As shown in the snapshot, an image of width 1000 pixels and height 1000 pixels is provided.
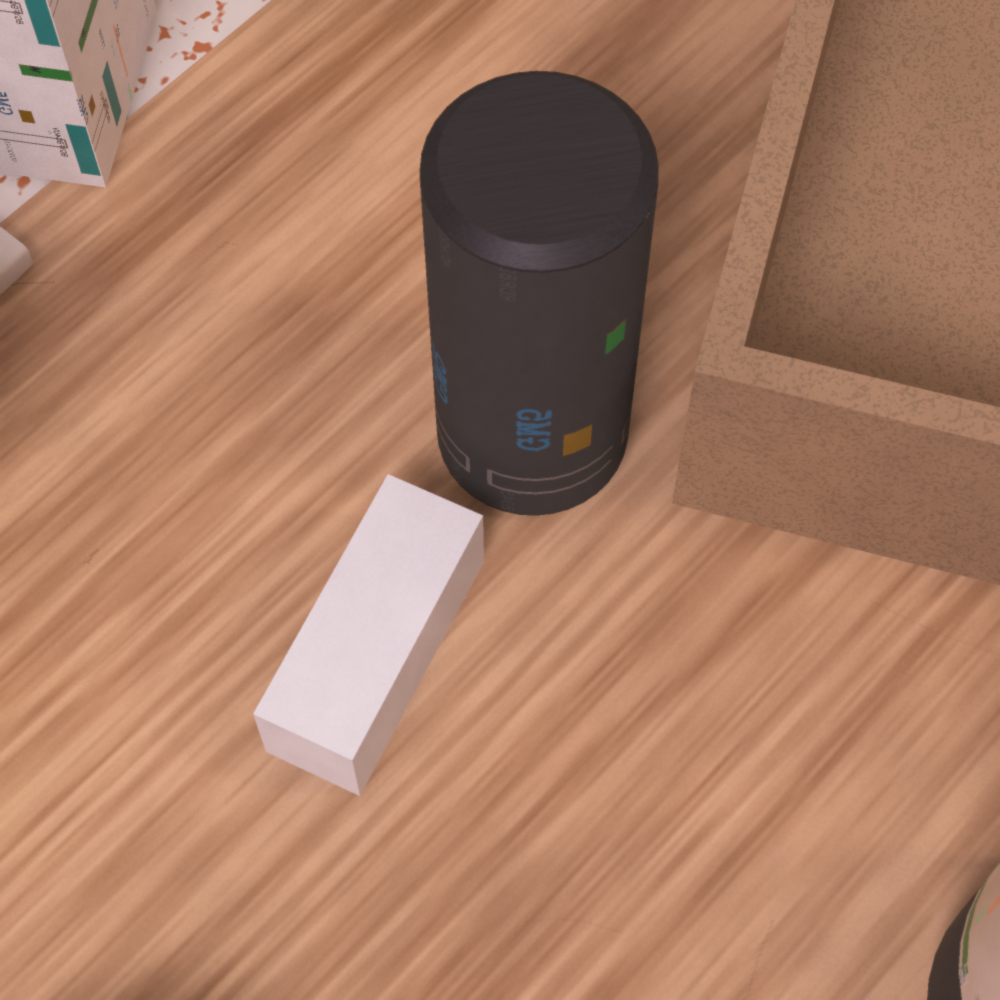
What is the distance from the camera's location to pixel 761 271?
19.86 inches

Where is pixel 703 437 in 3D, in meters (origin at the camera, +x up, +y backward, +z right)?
(0.016, -0.521, 0.052)

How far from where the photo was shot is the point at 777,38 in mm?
628

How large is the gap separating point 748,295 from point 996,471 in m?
0.074

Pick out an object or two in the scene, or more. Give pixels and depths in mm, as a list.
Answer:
- can (536, 284): 446 mm

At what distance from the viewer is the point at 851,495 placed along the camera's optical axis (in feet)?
1.729

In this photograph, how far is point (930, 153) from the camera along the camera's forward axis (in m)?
0.606

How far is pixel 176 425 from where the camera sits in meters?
0.571

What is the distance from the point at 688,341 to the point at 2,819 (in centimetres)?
22.9

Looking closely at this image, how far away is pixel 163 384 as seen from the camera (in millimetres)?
577

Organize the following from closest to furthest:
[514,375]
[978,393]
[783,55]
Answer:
[514,375] < [783,55] < [978,393]

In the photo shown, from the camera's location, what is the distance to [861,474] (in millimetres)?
516

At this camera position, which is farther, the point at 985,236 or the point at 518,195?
the point at 985,236

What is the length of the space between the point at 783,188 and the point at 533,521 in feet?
0.373

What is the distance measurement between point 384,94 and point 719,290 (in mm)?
164

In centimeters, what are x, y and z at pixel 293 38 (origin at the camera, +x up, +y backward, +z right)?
(14.2, -62.8, -6.4)

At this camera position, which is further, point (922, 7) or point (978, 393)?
point (922, 7)

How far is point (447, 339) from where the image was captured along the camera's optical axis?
489 mm
